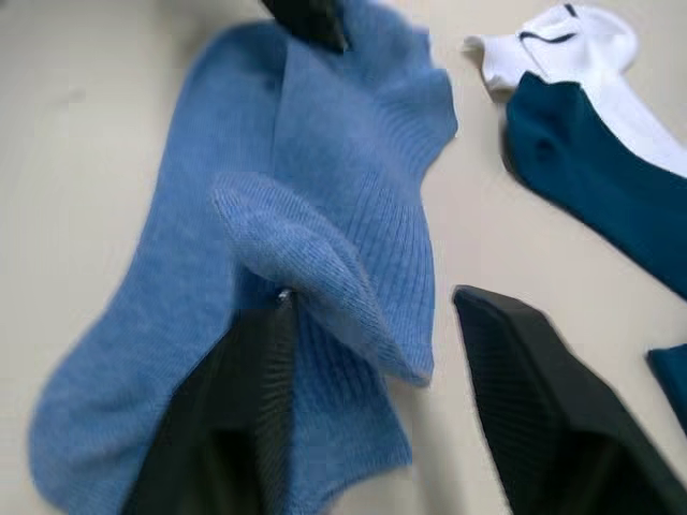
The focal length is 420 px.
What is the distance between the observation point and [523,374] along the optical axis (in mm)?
66

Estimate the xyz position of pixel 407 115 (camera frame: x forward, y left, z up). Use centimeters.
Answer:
(19.9, -3.1, 6.8)

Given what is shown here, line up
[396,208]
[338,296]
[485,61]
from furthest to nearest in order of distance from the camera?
[485,61] > [396,208] > [338,296]

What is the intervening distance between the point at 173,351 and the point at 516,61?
0.884 feet

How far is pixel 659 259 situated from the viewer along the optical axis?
21.3cm

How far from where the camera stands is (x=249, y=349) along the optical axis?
0.235ft

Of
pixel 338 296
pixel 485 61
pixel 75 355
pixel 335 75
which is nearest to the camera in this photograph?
pixel 338 296

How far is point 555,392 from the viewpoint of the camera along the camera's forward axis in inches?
2.38

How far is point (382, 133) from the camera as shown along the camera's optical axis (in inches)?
7.00

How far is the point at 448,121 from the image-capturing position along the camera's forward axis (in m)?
0.215

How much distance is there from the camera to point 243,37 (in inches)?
7.92

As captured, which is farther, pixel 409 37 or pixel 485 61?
pixel 485 61

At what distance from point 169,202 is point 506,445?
0.127m

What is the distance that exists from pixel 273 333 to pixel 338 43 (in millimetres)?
149

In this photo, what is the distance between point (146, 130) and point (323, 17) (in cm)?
8.6

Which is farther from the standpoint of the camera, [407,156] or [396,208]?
[407,156]

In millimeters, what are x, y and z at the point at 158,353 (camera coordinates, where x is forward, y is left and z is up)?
(115, 50, -26)

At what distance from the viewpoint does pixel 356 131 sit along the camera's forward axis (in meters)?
0.163

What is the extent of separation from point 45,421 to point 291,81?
0.138m

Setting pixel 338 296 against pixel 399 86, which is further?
pixel 399 86

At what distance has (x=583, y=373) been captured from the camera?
0.209 feet

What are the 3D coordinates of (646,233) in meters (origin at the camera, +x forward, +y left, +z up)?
(0.218, -0.161, 0.013)

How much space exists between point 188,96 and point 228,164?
4.3cm
